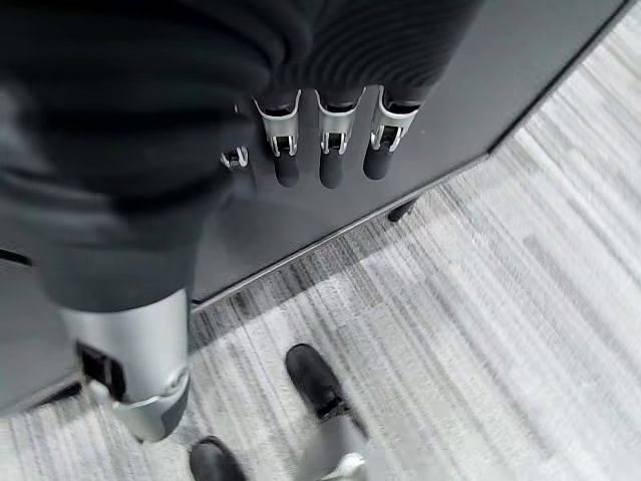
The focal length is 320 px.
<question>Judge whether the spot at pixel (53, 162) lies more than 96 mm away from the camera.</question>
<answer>no</answer>
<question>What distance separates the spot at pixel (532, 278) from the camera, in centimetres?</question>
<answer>About 61.8 cm.</answer>
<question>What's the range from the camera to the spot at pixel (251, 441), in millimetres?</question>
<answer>Looks like 514 mm.</answer>
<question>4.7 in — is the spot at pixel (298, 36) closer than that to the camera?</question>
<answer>yes</answer>
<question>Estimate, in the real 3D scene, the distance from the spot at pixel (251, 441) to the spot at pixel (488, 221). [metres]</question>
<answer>Roughly 0.603 m in a straight line.</answer>
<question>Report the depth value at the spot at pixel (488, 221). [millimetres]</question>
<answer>Around 654 mm.</answer>
